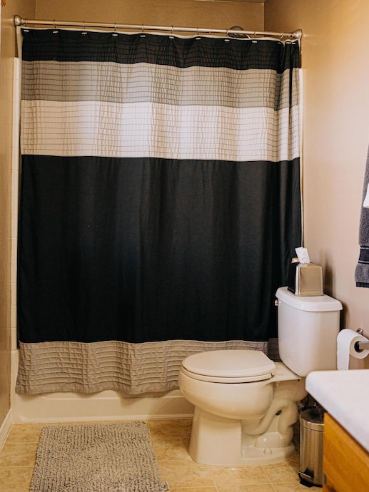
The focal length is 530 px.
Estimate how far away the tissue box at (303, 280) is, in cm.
252.1
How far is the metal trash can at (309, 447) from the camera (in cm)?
230.1
